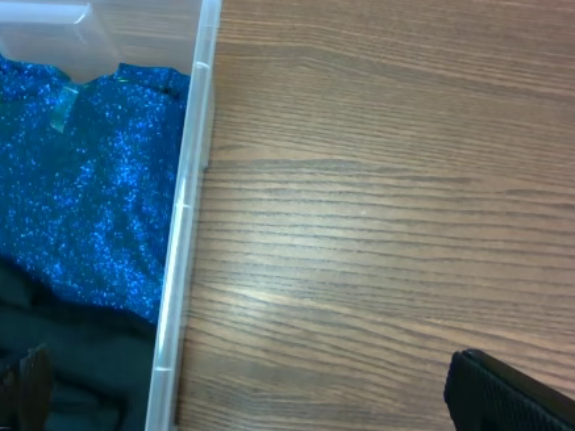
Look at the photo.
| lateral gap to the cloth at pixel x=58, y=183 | left by 0.136m |
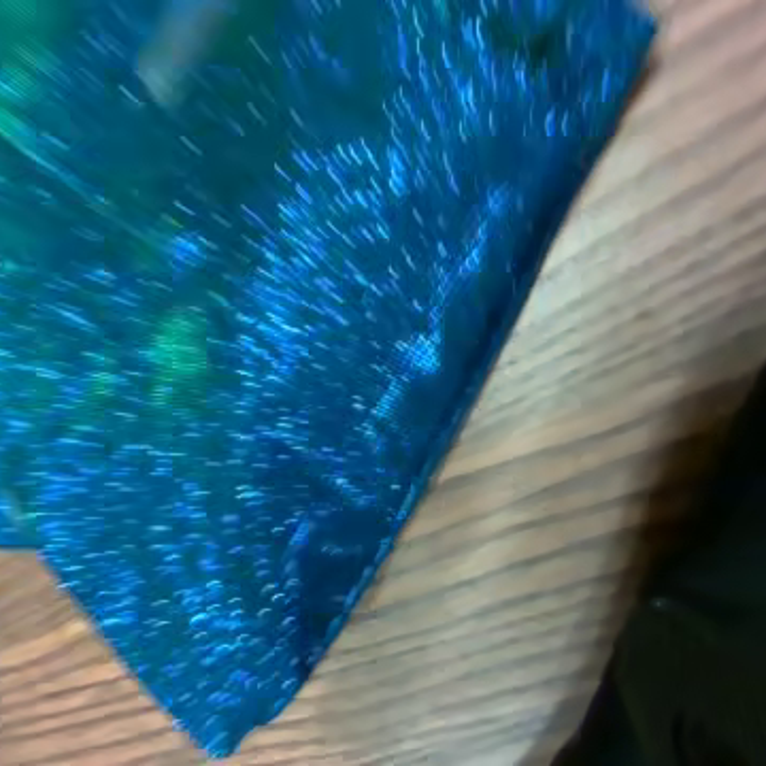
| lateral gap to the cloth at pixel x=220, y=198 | left by 0.025m |
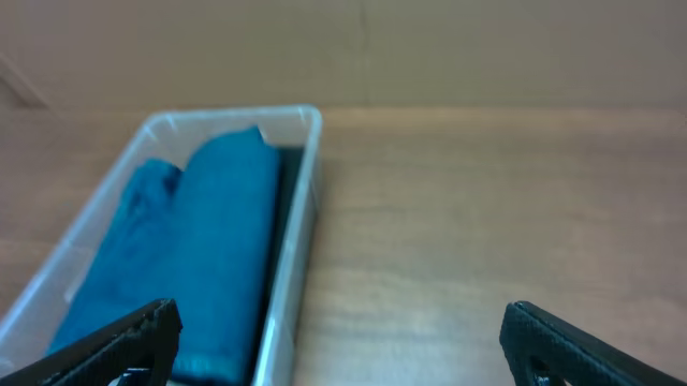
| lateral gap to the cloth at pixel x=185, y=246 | left by 0.166m |
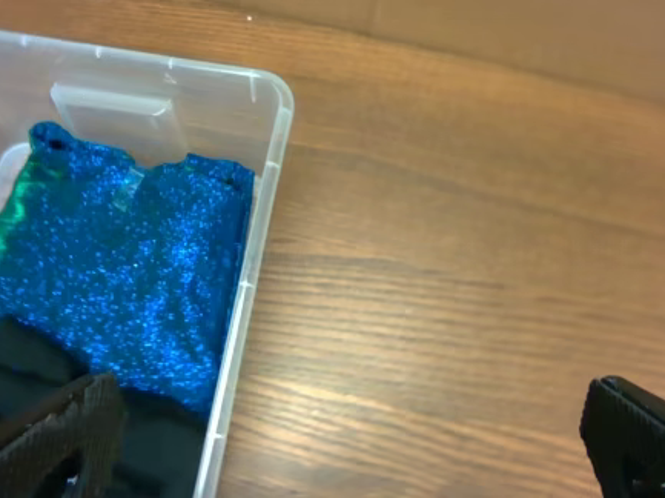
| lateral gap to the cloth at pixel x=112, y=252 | left by 0.172m |
